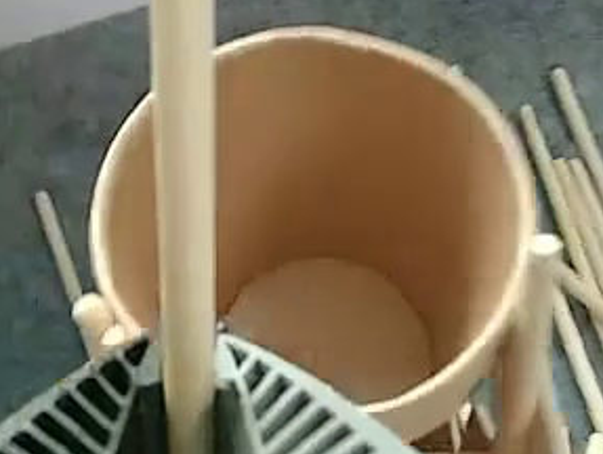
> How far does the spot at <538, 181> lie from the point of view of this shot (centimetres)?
38.6 centimetres
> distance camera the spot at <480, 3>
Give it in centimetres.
44.3 centimetres
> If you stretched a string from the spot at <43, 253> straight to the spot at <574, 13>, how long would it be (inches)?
10.1 inches
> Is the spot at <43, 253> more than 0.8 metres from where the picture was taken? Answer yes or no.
no
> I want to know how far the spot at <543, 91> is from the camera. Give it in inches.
16.2 inches
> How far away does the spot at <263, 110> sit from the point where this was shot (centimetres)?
19.6 centimetres
